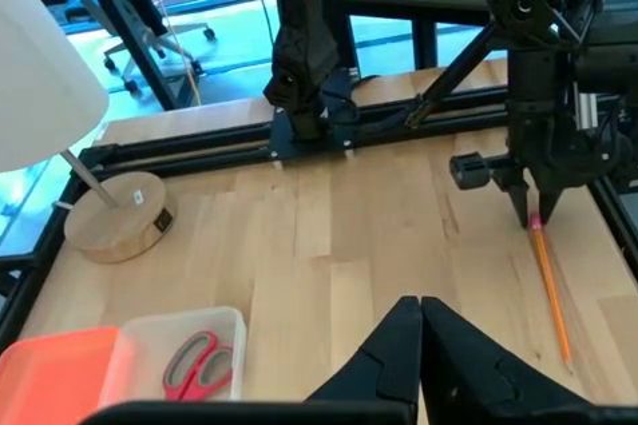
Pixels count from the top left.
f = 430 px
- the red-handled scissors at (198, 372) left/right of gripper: Left
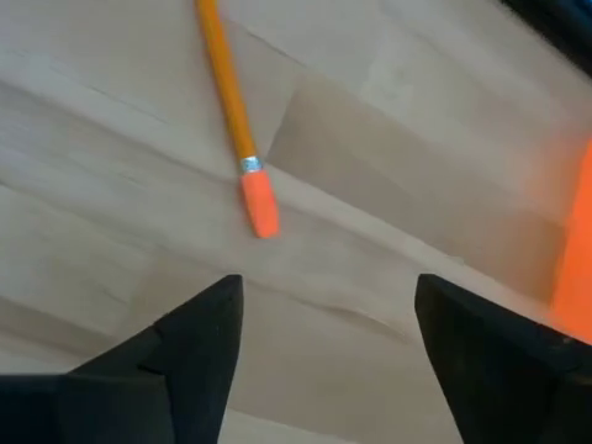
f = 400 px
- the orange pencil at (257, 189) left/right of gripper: Left
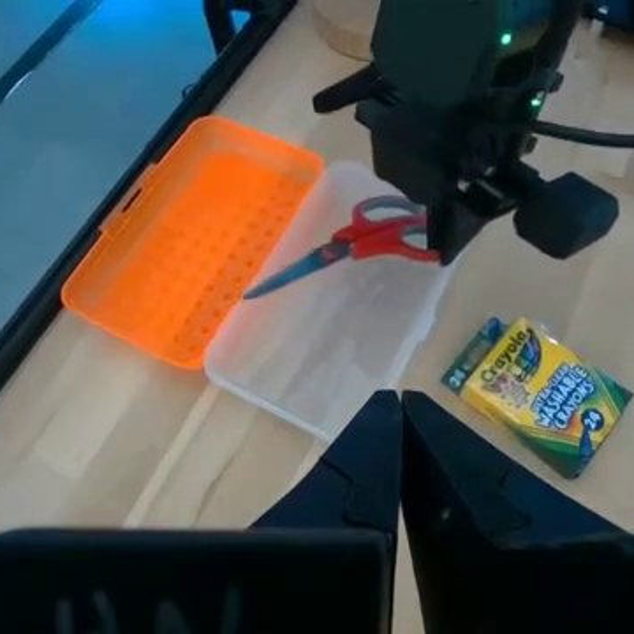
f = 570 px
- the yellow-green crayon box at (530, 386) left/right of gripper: Right
